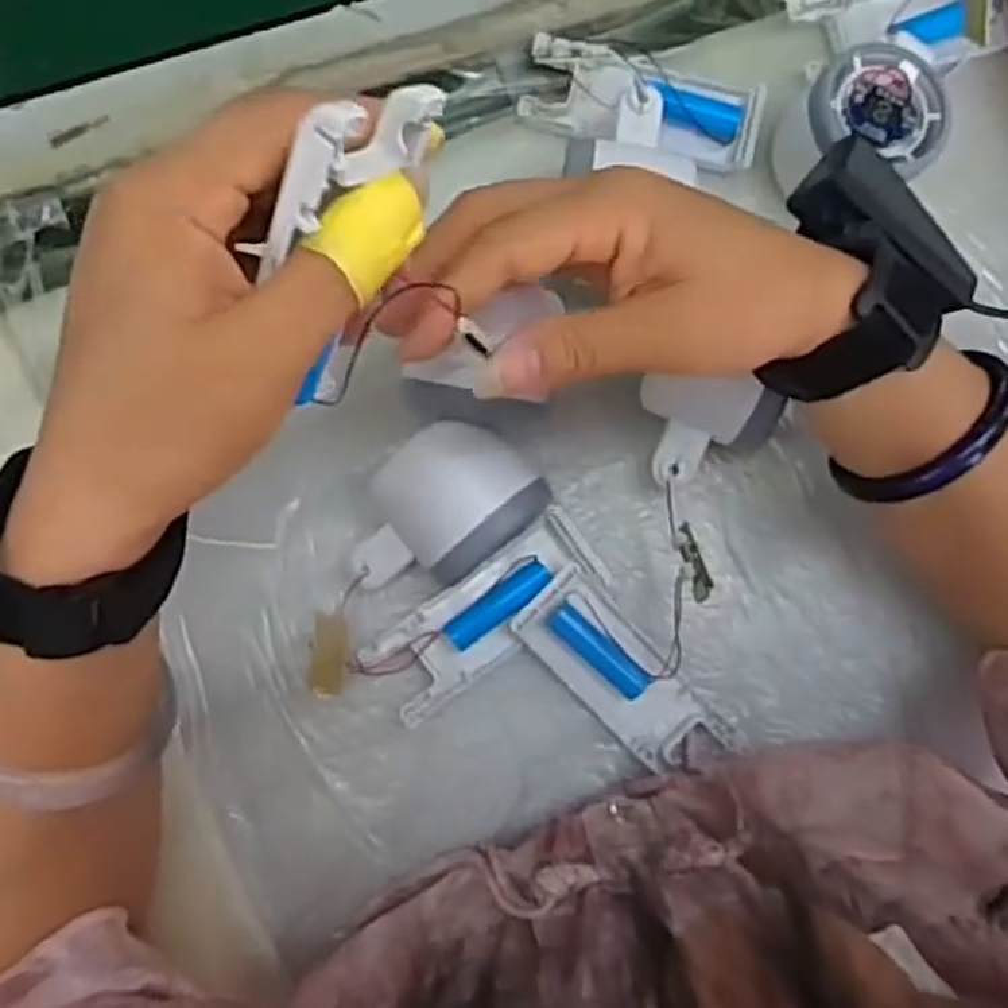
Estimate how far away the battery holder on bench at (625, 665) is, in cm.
41.8
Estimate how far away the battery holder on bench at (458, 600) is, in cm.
42.1
